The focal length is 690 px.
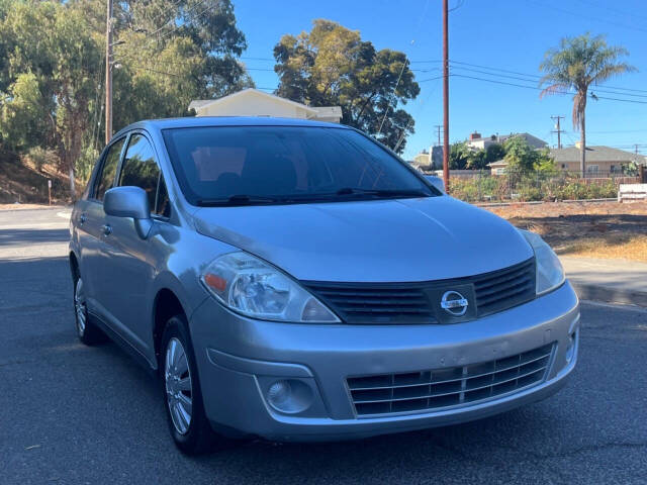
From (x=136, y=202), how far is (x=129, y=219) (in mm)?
419

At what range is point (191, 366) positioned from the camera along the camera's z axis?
3189 millimetres

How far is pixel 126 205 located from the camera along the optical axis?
3840mm

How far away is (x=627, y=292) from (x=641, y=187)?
24.5 metres

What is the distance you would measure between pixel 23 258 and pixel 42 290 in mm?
4346

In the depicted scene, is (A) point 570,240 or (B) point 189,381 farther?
(A) point 570,240

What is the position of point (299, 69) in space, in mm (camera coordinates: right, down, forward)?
(-2071, -15115, 59875)

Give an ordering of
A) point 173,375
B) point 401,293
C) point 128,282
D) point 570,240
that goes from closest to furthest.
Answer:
1. point 401,293
2. point 173,375
3. point 128,282
4. point 570,240

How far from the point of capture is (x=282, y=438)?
9.39 feet

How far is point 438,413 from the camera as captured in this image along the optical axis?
114 inches

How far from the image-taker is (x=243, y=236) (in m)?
3.17

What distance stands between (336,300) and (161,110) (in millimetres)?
43391

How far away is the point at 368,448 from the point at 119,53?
4756cm

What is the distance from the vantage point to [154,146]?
4234mm

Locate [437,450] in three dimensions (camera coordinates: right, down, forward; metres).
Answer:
(0.57, 1.05, 3.46)

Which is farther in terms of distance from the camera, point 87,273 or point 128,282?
point 87,273

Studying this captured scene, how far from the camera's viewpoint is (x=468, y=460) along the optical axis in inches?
131

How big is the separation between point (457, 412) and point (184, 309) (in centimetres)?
133

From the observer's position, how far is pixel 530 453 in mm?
3406

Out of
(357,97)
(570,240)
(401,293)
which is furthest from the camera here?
(357,97)

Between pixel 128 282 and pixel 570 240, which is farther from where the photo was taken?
pixel 570 240

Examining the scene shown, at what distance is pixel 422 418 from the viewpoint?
2873 mm

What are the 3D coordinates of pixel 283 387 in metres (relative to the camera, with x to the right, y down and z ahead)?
(-0.16, 0.60, 2.83)
